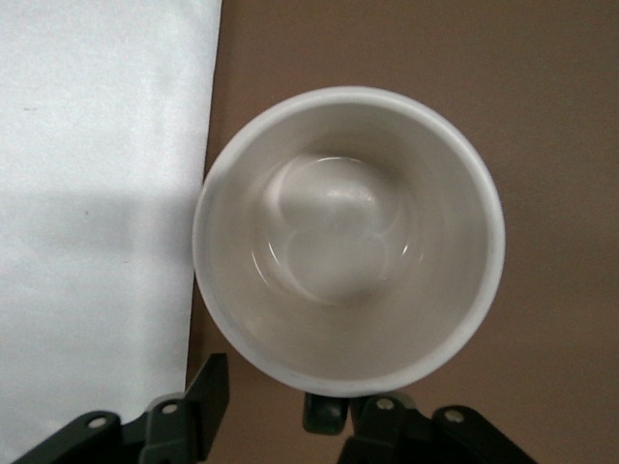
(1) What's the distance from my viewpoint to the mug at (347, 238)? I need it in cm. Format: JSON
Solution: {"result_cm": 20}
(2) What's the distance from my viewpoint to point (120, 106)? I need it in cm. Format: JSON
Solution: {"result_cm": 20}
(3) What's the distance from my viewpoint to point (201, 275)? I need it in cm. Format: JSON
Solution: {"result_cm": 12}
(4) What's the distance from my viewpoint to point (109, 117)? I need it in cm. Format: JSON
Solution: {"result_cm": 20}
